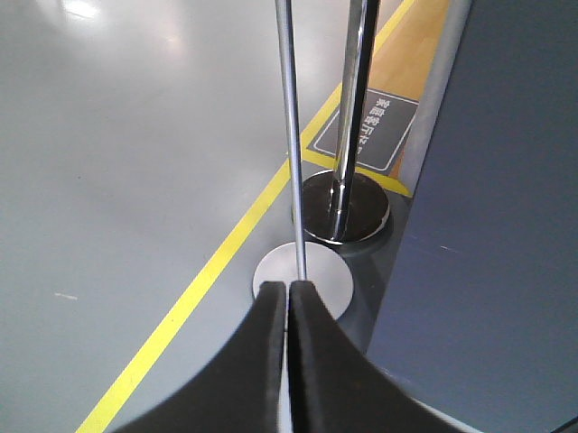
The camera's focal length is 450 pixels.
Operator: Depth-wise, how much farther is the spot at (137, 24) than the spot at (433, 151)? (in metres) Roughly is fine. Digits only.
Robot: 1.67
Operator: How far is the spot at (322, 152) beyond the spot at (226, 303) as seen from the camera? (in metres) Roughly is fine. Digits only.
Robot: 0.41
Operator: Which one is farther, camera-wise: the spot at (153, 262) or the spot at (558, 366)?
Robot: spot at (153, 262)
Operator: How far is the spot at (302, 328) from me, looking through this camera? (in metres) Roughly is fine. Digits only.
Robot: 0.09
